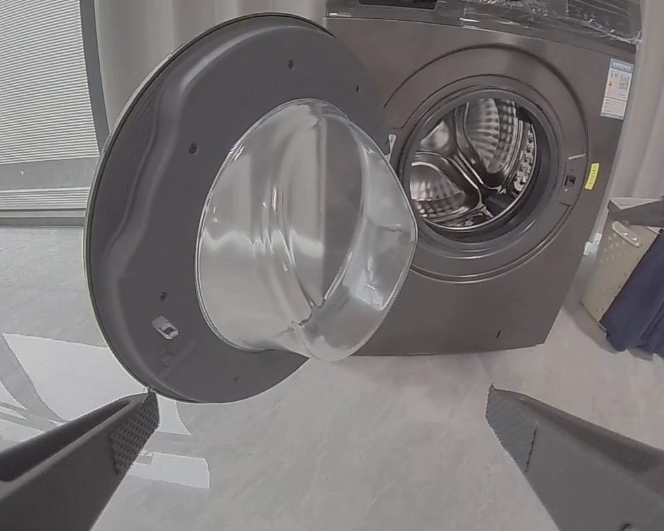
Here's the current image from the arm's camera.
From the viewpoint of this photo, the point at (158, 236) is 0.251 m away.
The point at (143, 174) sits 0.228 m from the camera.
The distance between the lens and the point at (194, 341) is 0.320 m.
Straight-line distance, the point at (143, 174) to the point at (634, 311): 1.093 m.
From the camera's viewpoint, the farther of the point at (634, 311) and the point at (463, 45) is the point at (634, 311).
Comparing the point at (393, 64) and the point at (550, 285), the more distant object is the point at (550, 285).
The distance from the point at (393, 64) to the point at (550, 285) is 0.598 m.
